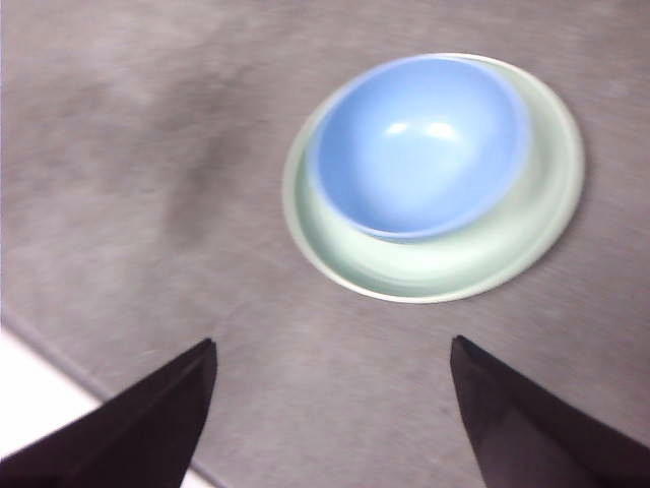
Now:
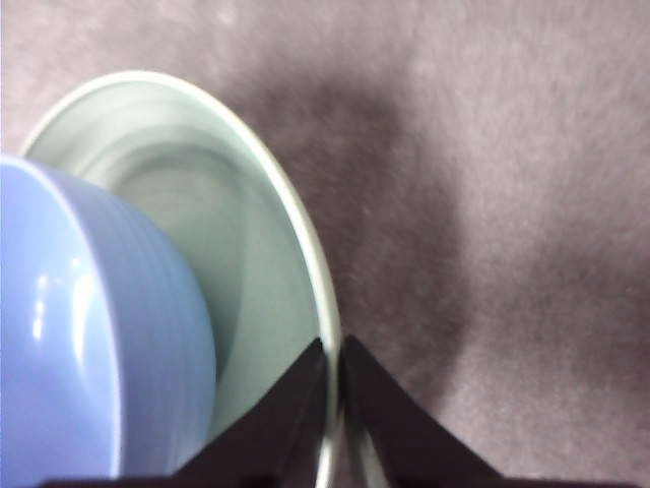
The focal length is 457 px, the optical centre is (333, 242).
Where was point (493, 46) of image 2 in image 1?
[445, 33]
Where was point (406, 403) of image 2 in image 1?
on the gripper
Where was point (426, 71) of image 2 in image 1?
[416, 35]
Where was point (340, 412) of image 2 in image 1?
on the gripper
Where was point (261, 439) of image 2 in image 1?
on the gripper
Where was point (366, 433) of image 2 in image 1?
on the gripper
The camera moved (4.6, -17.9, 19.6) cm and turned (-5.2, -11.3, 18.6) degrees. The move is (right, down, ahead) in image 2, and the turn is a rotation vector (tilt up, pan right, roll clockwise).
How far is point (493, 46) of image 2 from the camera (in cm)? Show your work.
Match in image 1: (445, 33)
Lens distortion: small
Corrected for the turn = (445, 33) rotated by (5.2, 11.3, -18.6) degrees = (463, -76)
Disparity in y = -76 - 46 = -122 px
Pixels from centre = -76 - 242 = -318 px
Depth = (focal length * move down - pixels from centre * move ahead) / disparity = (457 * (-17.9) - (-318) * 19.6) / (-122) = (-8180.3 - (-6232.8)) / (-122) = -1947.5 / (-122) = 16.0 cm
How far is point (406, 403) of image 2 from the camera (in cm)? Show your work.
Match in image 1: it moves with the camera, so can't triangulate
Estimated depth: about 8.7 cm
